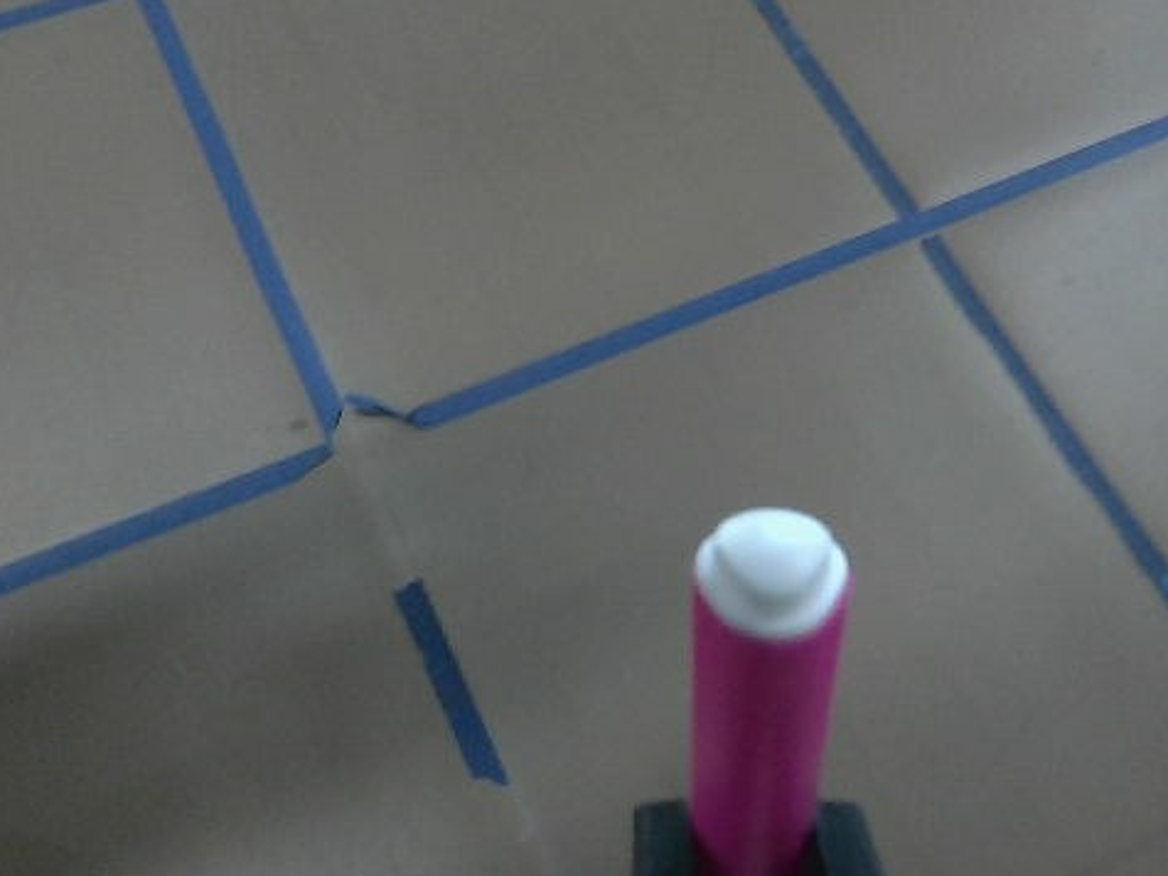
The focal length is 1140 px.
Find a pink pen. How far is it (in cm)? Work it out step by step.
Location: (763, 791)
Endpoints: (689, 779), (819, 780)
Apparent span = √((819 − 689)² + (780 − 779)²) = 130 px
True span ≈ 1.5 cm
Depth = focal length × true span ÷ apparent span = 1140 × 1.5 ÷ 130 = 13.2 cm
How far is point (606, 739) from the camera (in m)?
0.37
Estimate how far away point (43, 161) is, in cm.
44.0
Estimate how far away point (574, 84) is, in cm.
47.3
